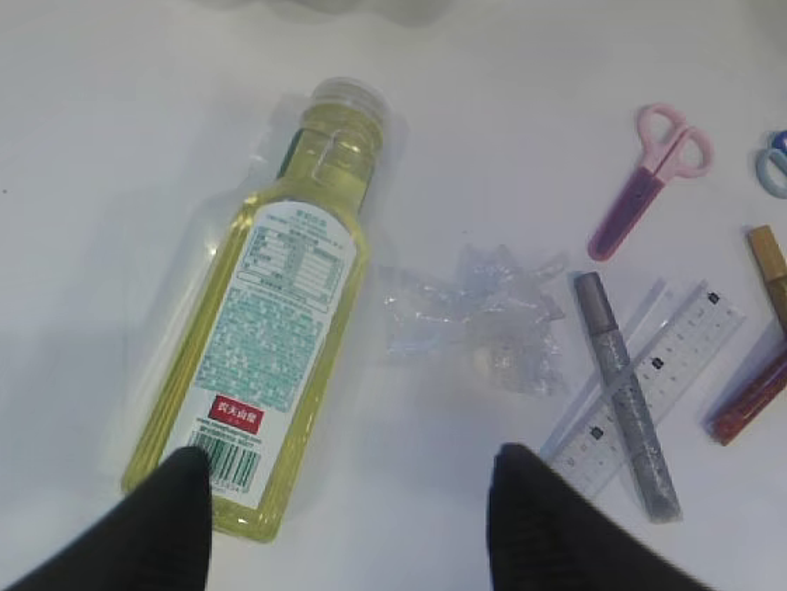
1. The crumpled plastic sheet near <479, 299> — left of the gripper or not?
No.
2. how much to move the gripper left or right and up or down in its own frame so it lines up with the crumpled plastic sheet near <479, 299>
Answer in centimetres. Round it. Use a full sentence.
The sideways and vertical offset from the gripper's axis to the crumpled plastic sheet near <479, 299> is 7 cm right and 5 cm down.
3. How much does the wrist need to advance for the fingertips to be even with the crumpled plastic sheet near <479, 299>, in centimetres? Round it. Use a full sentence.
In the pointing direction, the distance still to close between the jaws and the crumpled plastic sheet near <479, 299> is 24 cm.
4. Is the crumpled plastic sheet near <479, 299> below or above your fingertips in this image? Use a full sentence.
In the image, the crumpled plastic sheet near <479, 299> is above the fingertips.
